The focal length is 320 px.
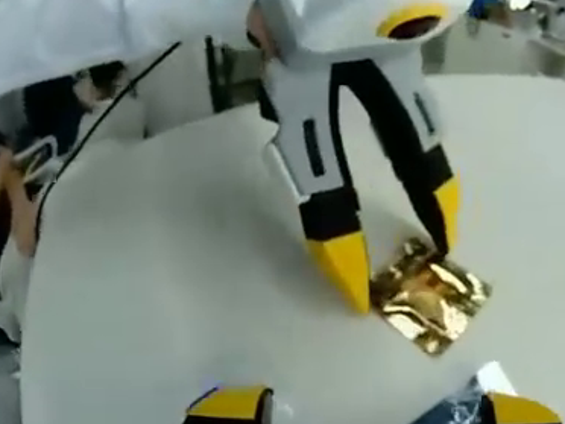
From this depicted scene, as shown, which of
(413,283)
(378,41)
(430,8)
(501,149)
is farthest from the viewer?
(501,149)

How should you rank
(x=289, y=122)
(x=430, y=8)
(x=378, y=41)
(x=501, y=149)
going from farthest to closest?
1. (x=501, y=149)
2. (x=289, y=122)
3. (x=378, y=41)
4. (x=430, y=8)

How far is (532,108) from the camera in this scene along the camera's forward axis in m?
0.39

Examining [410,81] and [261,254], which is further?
[261,254]

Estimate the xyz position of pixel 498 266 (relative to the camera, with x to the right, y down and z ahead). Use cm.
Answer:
(13.8, 3.4, 17.1)

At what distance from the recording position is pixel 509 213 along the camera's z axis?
20.7 centimetres

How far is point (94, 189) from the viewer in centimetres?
31.4

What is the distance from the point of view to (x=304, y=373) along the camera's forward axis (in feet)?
0.47

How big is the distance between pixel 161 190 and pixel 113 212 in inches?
2.06

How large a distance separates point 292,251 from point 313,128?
90mm

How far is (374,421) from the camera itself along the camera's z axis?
11.7 centimetres

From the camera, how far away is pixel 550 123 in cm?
34.6

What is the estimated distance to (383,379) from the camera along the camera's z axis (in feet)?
0.43

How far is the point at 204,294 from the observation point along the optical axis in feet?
0.62

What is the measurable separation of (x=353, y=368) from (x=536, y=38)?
253.9cm

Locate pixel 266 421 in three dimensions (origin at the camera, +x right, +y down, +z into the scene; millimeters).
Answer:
(-9, 67, 90)

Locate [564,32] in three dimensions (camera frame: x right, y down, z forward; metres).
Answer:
(3.386, -2.582, 2.497)

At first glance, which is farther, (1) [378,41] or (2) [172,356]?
(2) [172,356]

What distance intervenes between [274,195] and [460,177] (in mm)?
162

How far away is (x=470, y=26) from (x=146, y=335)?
2.79 meters

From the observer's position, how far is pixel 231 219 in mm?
238

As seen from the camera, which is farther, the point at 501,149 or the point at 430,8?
the point at 501,149

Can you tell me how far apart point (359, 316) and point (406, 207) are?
102mm
